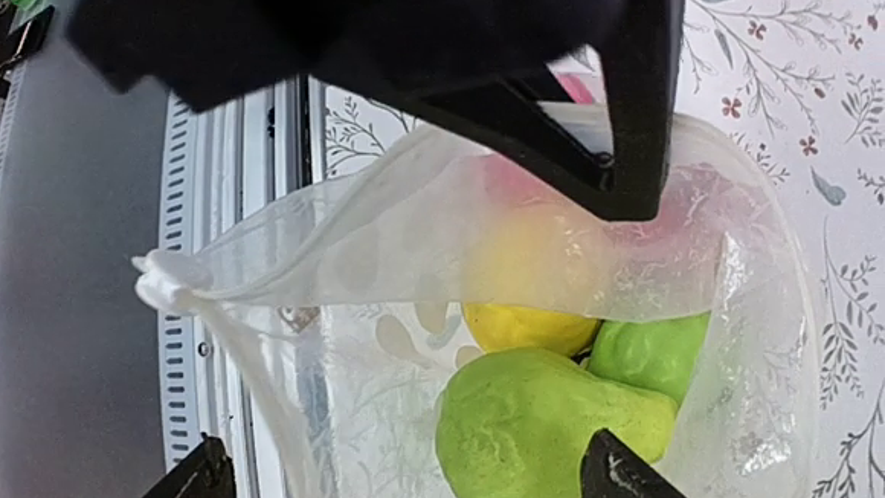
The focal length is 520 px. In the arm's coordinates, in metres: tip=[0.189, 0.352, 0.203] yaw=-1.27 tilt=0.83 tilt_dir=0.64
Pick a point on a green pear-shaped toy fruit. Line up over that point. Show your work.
Green pear-shaped toy fruit: pixel (550, 434)
Where the gripper would land: (482, 421)
Error right in the picture ≈ 0.022 m
Error up in the picture ≈ -0.006 m
Picture right, in the arm's axes = (cos(yaw), sin(yaw)) = (cos(-1.27), sin(-1.27)) = (0.296, -0.955)
Picture up, in the arm's axes = (-sin(yaw), cos(yaw)) = (0.955, 0.296)
Move = error right * picture right + error up * picture up = 0.022 * (0.296, -0.955) + (-0.006) * (0.955, 0.296) = (0.001, -0.023) m
New position = tip + move = (0.189, 0.352) + (0.001, -0.023) = (0.190, 0.329) m
Distance to move = sqrt(0.001^2 + (-0.023)^2) = 0.023 m
Already lined up (within 0.02 m)? 0.023 >= 0.02, so no
